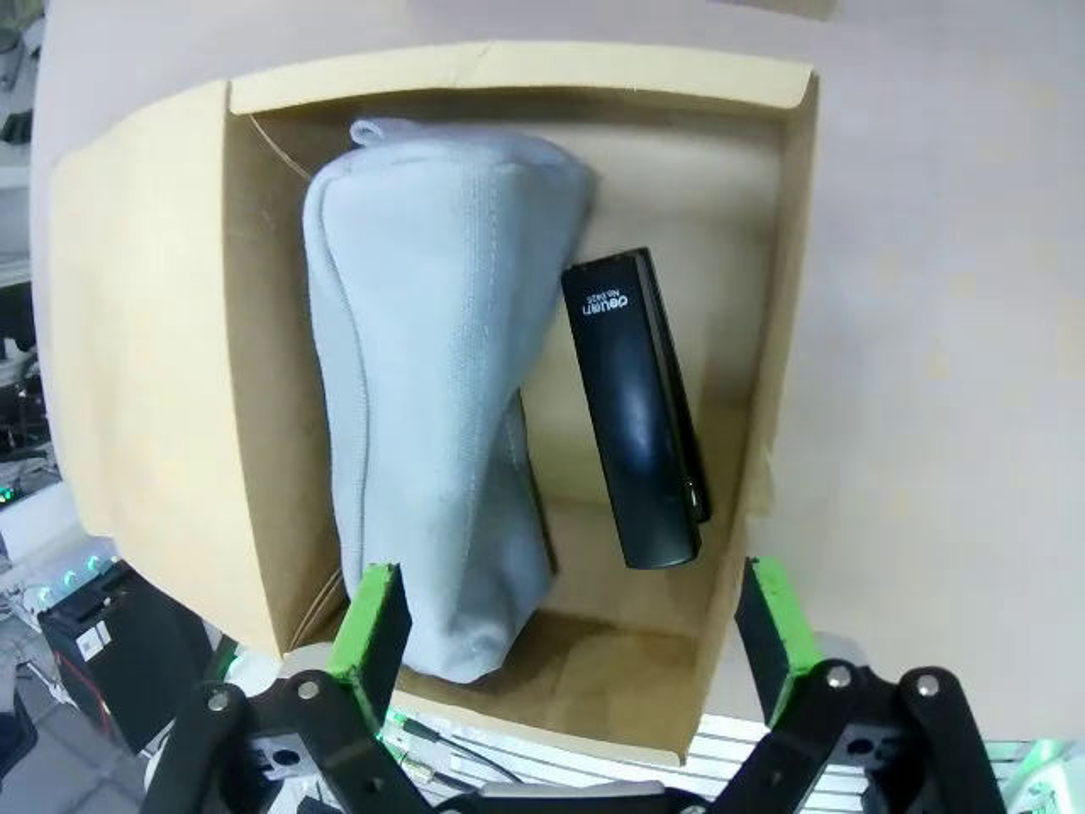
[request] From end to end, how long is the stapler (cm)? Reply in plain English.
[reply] around 12.2 centimeters
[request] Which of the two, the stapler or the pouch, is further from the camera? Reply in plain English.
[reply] The stapler, it's more distant.
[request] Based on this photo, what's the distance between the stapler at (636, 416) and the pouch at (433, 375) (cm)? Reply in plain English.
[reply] Just about 8.0 centimeters.
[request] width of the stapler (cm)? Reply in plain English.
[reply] Around 3.8 centimeters across.
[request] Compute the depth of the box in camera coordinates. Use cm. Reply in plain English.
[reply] 13.9 centimeters from the camera.
